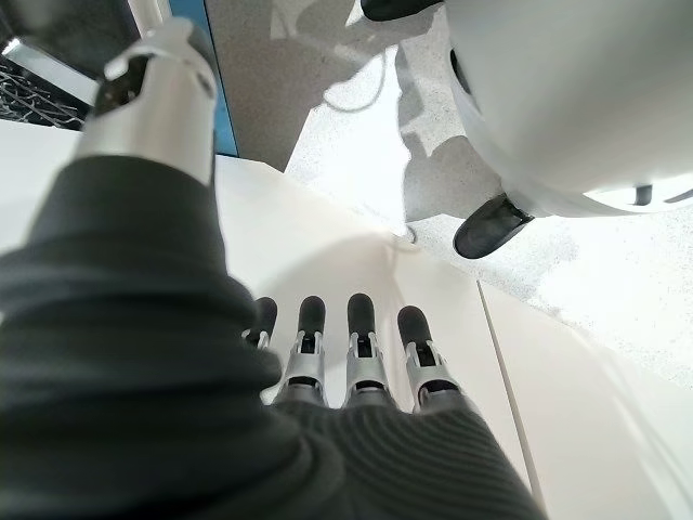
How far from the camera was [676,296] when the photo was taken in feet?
1.684

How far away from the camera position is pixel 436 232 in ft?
1.798

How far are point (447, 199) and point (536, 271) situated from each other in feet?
0.635

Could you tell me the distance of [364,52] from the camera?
563 millimetres

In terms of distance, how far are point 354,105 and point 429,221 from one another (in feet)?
0.756

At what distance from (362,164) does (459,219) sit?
0.597 ft

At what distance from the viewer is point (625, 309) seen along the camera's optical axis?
0.532 m

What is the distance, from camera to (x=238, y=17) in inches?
24.74

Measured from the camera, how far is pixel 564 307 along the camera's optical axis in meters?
0.559

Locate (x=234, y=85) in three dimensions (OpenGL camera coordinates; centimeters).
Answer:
(-16.8, 29.1, -64.8)

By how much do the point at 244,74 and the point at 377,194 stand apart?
336 mm

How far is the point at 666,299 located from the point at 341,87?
1.938ft

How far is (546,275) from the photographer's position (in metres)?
0.567

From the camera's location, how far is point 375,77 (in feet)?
1.841

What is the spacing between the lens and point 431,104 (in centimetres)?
53.5

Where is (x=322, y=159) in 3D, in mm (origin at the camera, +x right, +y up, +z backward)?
(-3, 143, -605)

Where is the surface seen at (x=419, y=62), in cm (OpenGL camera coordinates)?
(14.8, 27.6, -53.7)

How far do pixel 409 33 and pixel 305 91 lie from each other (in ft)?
0.611
